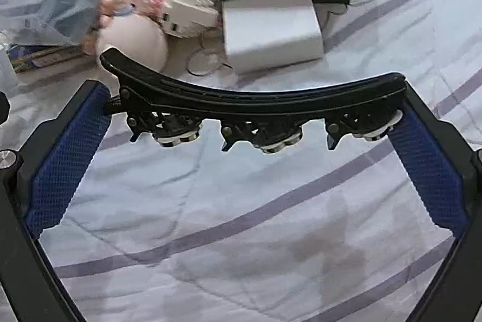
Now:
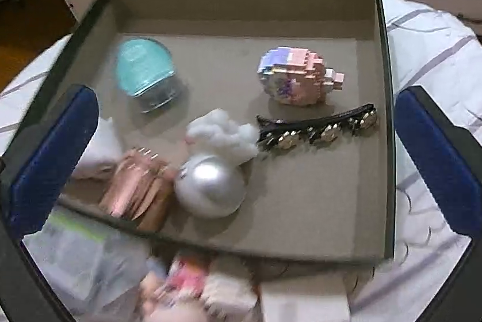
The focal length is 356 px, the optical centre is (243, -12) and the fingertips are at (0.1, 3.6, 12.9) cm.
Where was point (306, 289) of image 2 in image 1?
[271, 3]
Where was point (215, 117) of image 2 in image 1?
out of view
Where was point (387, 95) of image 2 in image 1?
out of view
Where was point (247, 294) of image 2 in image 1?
[208, 5]
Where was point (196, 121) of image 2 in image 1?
out of view
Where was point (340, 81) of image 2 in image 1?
out of view
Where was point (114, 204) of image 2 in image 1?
out of view
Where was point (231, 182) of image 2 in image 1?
out of view
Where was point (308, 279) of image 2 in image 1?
out of view
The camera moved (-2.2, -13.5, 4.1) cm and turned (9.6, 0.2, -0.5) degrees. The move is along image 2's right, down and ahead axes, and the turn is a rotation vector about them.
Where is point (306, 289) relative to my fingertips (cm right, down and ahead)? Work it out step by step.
Same point in image 1: (271, 3)
Lens distortion: too large to triangulate
Depth ~ 14.9 cm
Right of the camera ~ 3.7 cm
Down from the camera ~ 17.5 cm
Offset = (right, down, depth) - fingertips = (3.7, 17.5, 14.9) - (0.1, 3.6, 12.9) = (3.6, 13.9, 2.0) cm
If I closed now, would that point be between the fingertips? no
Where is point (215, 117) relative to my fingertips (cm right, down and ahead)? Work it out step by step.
Same point in image 1: out of view, so can't triangulate
Depth ~ 22.3 cm
Right of the camera ~ -1.8 cm
Down from the camera ~ 8.4 cm
Offset = (right, down, depth) - fingertips = (-1.8, 8.4, 22.3) - (0.1, 3.6, 12.9) = (-1.9, 4.8, 9.4) cm
If I closed now, would that point be between the fingertips? no
